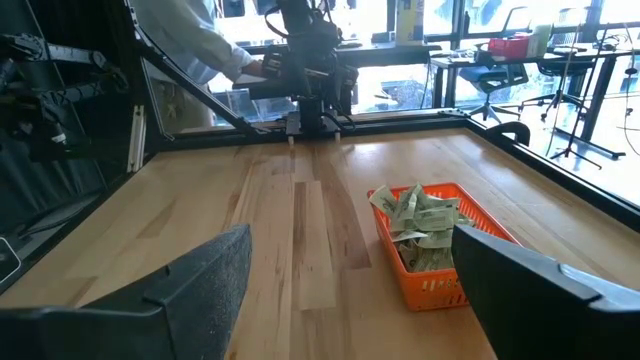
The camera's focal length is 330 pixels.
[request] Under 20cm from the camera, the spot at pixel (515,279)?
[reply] yes
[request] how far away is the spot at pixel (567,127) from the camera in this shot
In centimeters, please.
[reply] 296.7cm
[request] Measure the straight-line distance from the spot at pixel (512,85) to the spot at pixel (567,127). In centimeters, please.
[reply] 62.2cm
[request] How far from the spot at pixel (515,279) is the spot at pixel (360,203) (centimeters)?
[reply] 40.8cm
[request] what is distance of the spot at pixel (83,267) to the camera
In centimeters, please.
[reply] 37.8cm
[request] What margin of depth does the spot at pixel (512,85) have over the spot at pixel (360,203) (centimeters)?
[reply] 258.7cm
